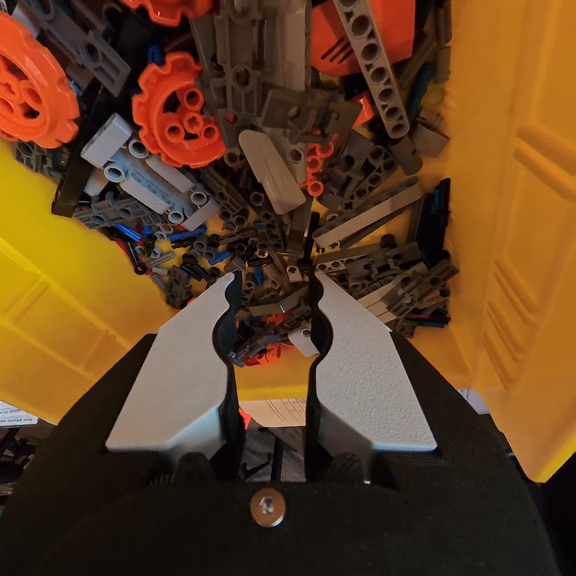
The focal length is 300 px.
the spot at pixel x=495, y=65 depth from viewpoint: 0.086 m.
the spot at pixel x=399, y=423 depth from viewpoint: 0.067 m.
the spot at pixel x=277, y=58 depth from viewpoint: 0.095 m.
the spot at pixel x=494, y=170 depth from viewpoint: 0.100 m.
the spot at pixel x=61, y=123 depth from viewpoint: 0.107 m.
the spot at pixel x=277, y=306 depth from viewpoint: 0.185 m.
